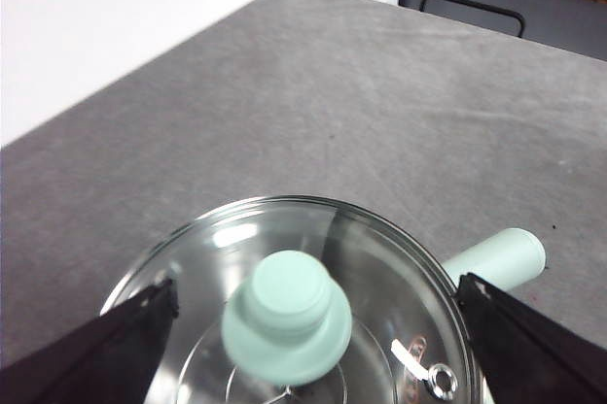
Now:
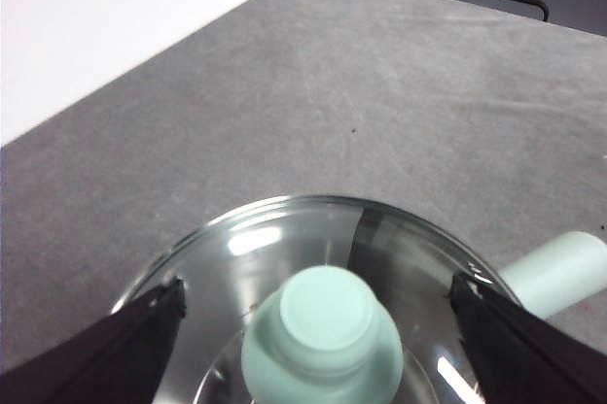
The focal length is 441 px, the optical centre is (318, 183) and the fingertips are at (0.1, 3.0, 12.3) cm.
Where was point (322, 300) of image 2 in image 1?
[285, 276]
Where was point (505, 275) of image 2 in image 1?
[450, 265]
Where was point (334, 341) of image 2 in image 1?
[294, 307]
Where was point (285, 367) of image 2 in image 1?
[257, 330]
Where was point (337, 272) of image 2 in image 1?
[297, 255]
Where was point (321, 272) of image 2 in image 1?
[285, 255]
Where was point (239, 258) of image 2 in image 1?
[223, 250]
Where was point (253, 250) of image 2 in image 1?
[235, 242]
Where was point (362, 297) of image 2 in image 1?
[317, 273]
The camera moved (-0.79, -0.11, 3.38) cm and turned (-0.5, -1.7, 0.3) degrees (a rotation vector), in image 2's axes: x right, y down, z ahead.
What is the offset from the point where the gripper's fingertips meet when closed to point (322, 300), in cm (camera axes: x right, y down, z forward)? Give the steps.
Match in image 1: (285, 276)
Lens distortion: small
Without the rotation = (285, 276) rotated by (0.5, 1.7, -0.3) degrees = (299, 272)
Disparity in y = 272 - 300 = -28 px
Pixels from centre = 272 - 183 = 89 px
Depth = (focal length × move down - pixels from centre × move ahead) / disparity = (441 × (-0.11) - 89 × 3.38) / (-28) = (-48.51 - 300.82) / (-28) = -349.33 / (-28) = 12.5 cm
Right of the camera = (x - centre x) × depth / focal length = (322 - 318) × 12.5 / 441 = 0.1 cm
Down from the camera = (y - centre y) × depth / focal length = (300 - 183) × 12.5 / 441 = 3.3 cm
Offset = (right, down, depth) - fingertips = (0.1, 3.3, 12.5) - (0.1, 3.0, 12.3) = (0.0, 0.3, 0.2) cm
Between the fingers? yes
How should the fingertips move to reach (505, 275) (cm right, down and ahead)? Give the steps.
Match in image 1: (450, 265)
Lens distortion: small
Without the rotation = (450, 265) rotated by (0.5, 1.7, -0.3) degrees = (465, 261)
Disparity in x = 465 - 505 = -40 px
Pixels from centre = 465 - 318 = 147 px
Depth = (focal length × move right - pixels from centre × move ahead) / disparity = (441 × (-0.79) - 147 × 3.38) / (-40) = (-348.39 - 496.86) / (-40) = -845.25 / (-40) = 21.1 cm
Right of the camera = (x - centre x) × depth / focal length = (505 - 318) × 21.1 / 441 = 8.9 cm
Down from the camera = (y - centre y) × depth / focal length = (275 - 183) × 21.1 / 441 = 4.4 cm
Offset = (right, down, depth) - fingertips = (8.9, 4.4, 21.1) - (0.1, 3.0, 12.3) = (8.8, 1.4, 8.8) cm
Between the fingers? no
